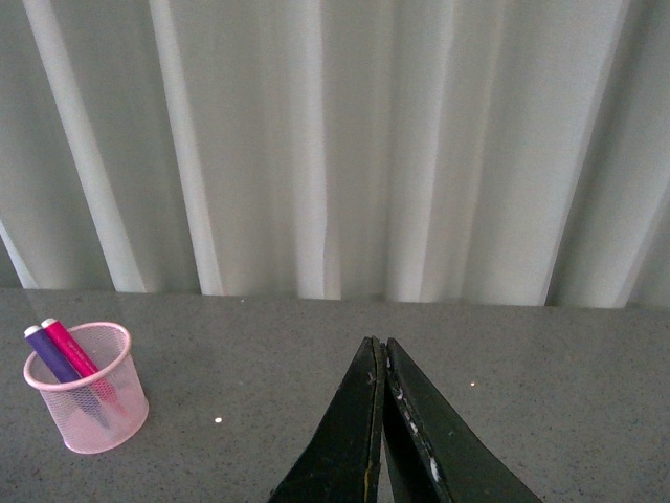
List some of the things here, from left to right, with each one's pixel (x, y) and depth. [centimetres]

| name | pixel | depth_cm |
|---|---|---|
| purple marker | [37, 336] | 37.0 |
| pink marker | [54, 329] | 38.2 |
| pink mesh cup | [99, 412] | 38.0 |
| white curtain | [472, 151] | 56.2 |

